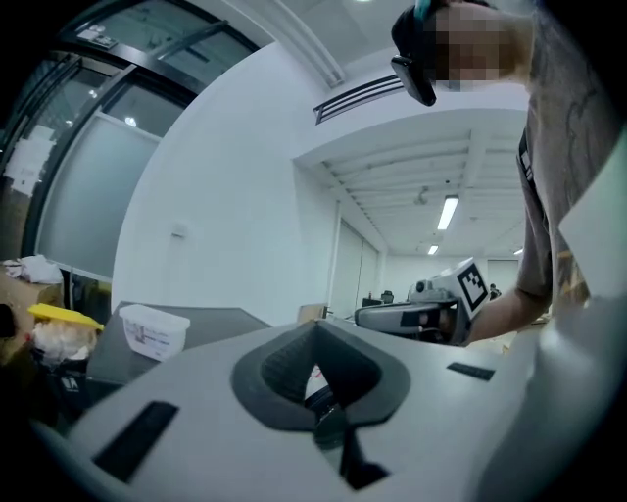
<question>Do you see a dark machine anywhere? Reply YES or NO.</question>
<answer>YES.</answer>
